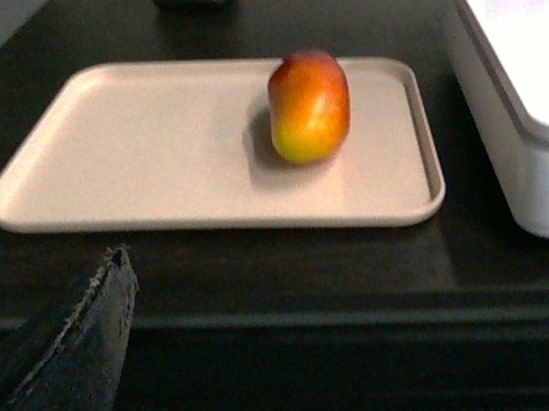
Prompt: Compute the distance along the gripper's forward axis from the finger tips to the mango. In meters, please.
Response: Approximately 0.309 m.

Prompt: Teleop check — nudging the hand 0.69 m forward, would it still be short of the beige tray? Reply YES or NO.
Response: NO.

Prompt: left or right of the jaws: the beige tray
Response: Left.

